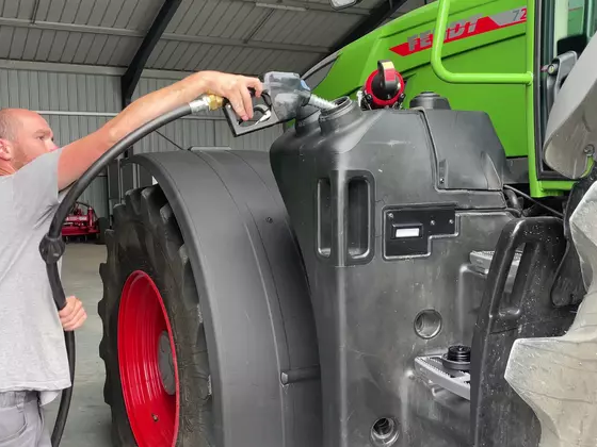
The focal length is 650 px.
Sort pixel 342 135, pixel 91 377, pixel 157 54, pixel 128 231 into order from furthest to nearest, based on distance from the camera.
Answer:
1. pixel 157 54
2. pixel 91 377
3. pixel 128 231
4. pixel 342 135

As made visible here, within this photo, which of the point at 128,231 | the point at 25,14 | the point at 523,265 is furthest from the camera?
the point at 25,14

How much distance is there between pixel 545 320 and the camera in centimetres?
127

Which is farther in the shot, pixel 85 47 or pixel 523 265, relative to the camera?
pixel 85 47

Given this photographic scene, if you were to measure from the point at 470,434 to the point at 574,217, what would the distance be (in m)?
0.56

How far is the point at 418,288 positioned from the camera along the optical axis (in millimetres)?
1595

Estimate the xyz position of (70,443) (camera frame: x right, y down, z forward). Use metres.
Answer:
(-1.17, 1.13, 3.28)

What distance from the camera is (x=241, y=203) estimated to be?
200 centimetres

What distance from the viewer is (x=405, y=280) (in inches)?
62.1

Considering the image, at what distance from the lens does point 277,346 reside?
1798 millimetres

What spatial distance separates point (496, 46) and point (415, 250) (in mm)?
1221

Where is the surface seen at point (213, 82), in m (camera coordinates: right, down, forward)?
(-0.23, -0.39, 1.76)

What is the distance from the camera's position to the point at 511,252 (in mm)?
1246

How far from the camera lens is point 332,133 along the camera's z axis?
5.15ft

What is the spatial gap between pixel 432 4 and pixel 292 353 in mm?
1816

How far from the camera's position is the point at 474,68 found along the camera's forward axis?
8.42 feet

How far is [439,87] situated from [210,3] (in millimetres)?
11007

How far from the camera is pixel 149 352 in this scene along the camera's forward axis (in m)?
2.66

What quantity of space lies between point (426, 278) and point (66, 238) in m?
12.6

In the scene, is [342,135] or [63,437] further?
[63,437]

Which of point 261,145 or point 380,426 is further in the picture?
point 261,145

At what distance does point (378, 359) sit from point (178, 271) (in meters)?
0.71

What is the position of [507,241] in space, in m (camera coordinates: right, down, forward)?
(0.40, 0.03, 1.25)
